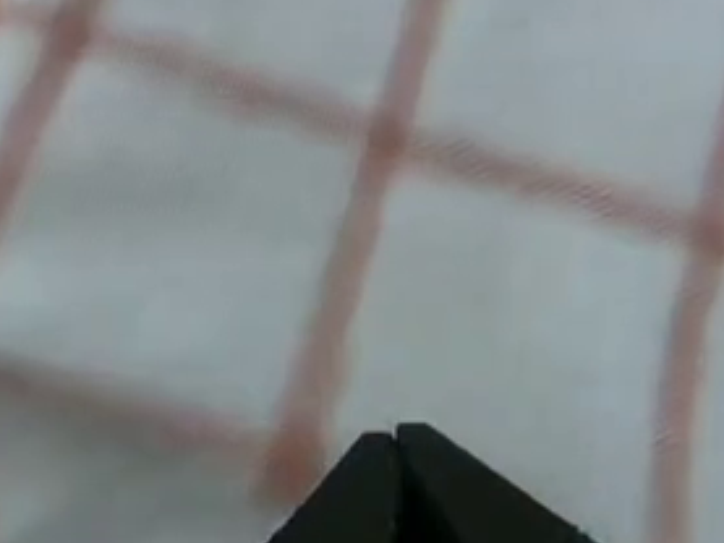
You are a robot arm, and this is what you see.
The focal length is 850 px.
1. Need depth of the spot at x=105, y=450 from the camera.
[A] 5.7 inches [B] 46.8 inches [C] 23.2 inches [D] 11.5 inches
[A] 5.7 inches
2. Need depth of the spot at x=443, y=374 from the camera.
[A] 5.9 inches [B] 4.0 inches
[A] 5.9 inches
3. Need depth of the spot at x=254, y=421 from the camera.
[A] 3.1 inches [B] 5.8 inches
[B] 5.8 inches
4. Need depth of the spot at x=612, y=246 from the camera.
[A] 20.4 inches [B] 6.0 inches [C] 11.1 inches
[B] 6.0 inches
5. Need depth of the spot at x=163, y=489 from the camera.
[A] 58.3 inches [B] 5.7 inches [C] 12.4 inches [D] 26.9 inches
[B] 5.7 inches
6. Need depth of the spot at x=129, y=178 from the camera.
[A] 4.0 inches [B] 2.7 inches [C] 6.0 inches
[C] 6.0 inches
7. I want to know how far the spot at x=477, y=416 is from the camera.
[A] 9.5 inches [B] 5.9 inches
[B] 5.9 inches
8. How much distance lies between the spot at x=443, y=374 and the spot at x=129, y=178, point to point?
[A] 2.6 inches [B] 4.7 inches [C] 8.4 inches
[A] 2.6 inches
